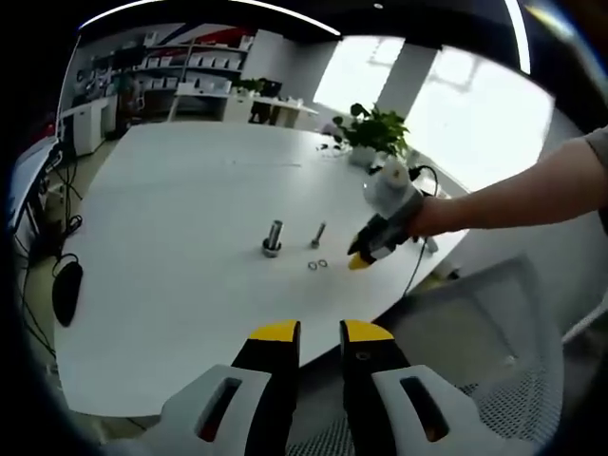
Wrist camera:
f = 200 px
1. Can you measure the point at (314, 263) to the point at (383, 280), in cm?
15.7 centimetres or so.
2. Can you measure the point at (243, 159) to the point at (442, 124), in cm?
273.7 centimetres or so.
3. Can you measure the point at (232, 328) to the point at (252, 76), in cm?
548.6 centimetres or so.
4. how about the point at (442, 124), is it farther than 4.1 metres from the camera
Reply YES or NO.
NO
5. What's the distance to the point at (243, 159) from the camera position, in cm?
About 62.6 centimetres.
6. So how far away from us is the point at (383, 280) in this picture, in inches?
The camera is 16.2 inches from the point at (383, 280).
